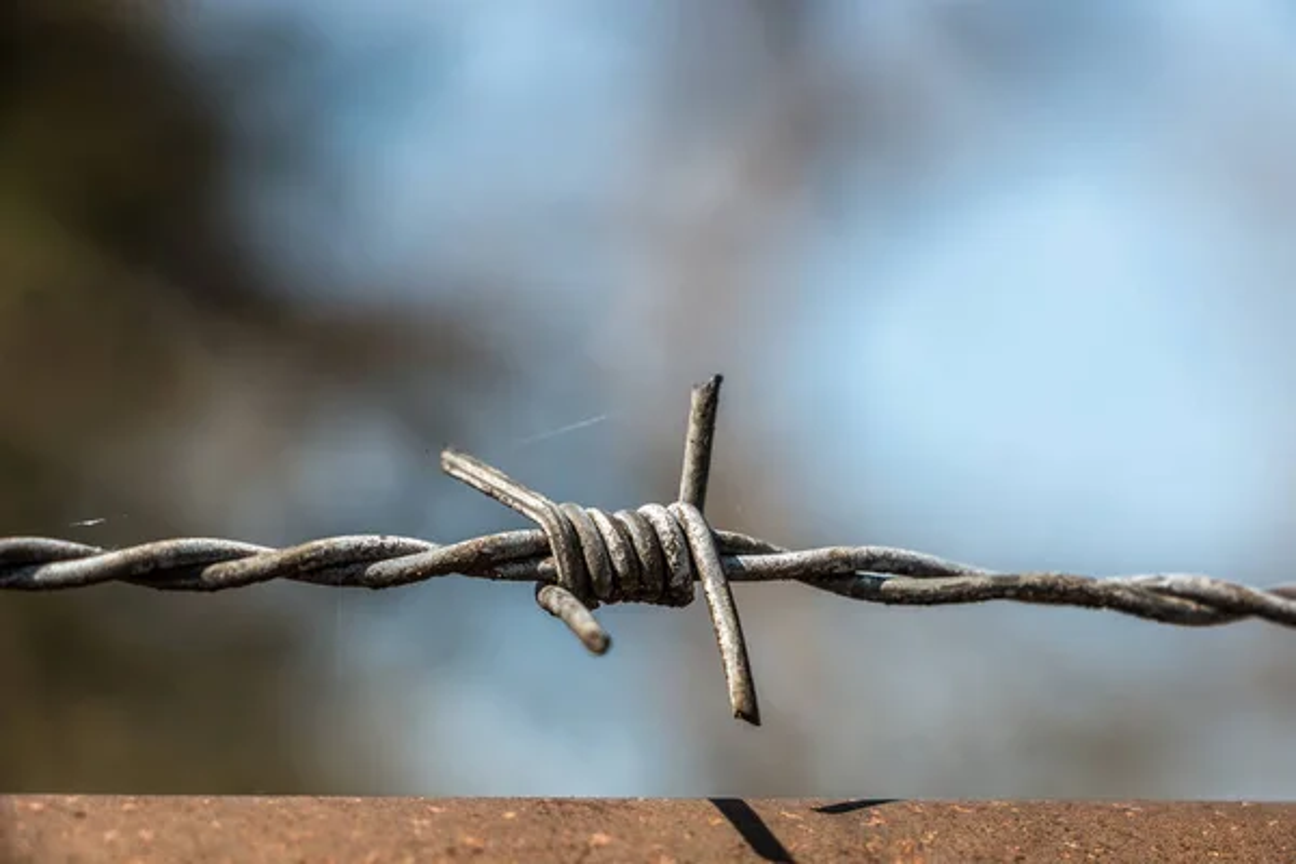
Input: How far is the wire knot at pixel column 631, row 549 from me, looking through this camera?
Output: 8 inches
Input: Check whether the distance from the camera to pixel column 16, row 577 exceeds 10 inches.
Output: no
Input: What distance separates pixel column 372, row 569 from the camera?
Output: 8 inches
